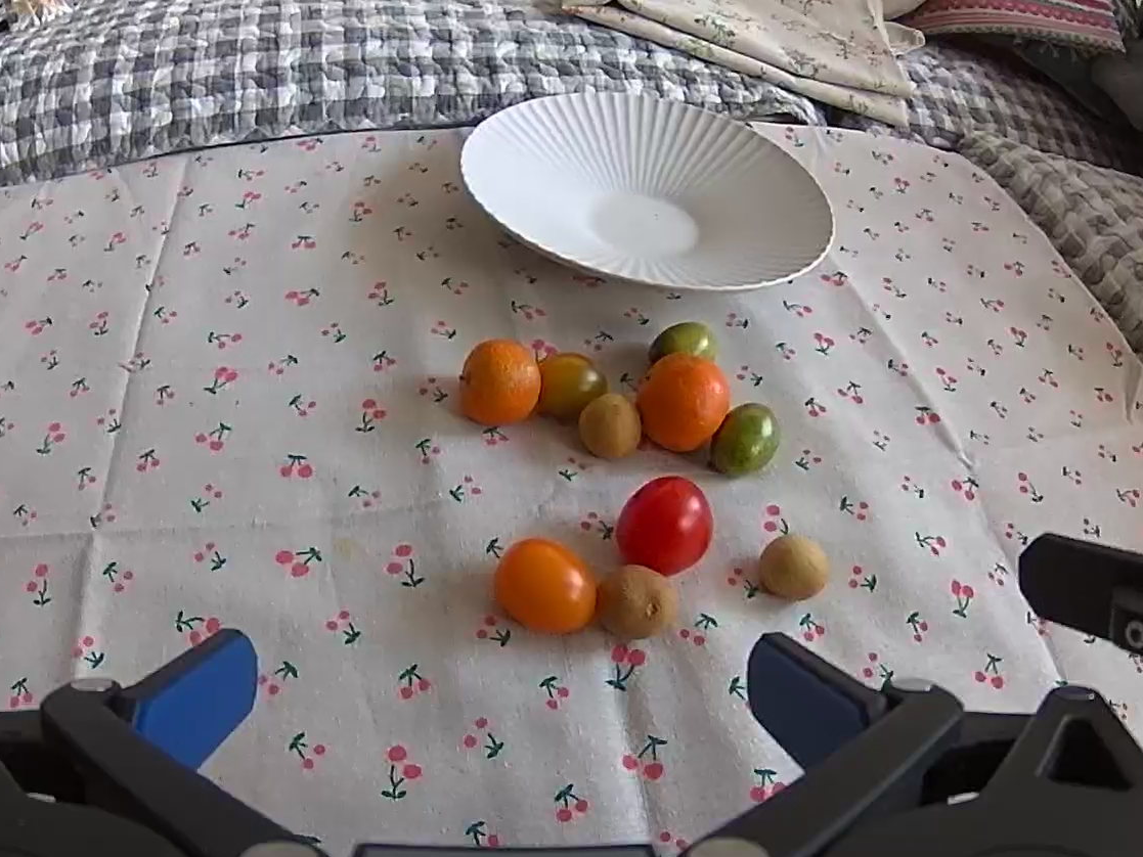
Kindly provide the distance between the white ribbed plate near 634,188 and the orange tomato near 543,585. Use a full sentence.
The white ribbed plate near 634,188 and the orange tomato near 543,585 are 29.6 cm apart.
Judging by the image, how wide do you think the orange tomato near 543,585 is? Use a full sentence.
The real-world width of the orange tomato near 543,585 is close to 3.7 cm.
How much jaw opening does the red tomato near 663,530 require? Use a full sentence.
Side to side, the width of the red tomato near 663,530 is about 3.5 cm.
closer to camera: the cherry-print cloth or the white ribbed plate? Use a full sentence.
For the cherry-print cloth versus the white ribbed plate, closer to the camera is the cherry-print cloth.
